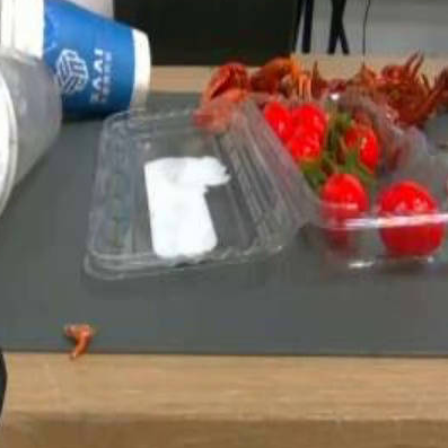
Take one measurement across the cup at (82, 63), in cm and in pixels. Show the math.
Actual size ≈ 12.5 cm
Edge pixels: (0, 23), (145, 93)
Size in the image = √((145 − 0)² + (93 − 23)²) = 161 px
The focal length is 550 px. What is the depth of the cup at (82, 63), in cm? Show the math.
Depth = focal length × actual size ÷ size in the image = 550 × 12.5 ÷ 161 = 42.7 cm
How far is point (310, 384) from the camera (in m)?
0.215
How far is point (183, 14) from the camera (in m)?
0.670
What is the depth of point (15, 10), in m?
0.429
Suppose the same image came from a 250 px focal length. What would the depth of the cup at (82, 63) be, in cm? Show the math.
Depth = focal length × actual size ÷ size in the image = 250 × 12.5 ÷ 161 = 19.4 cm
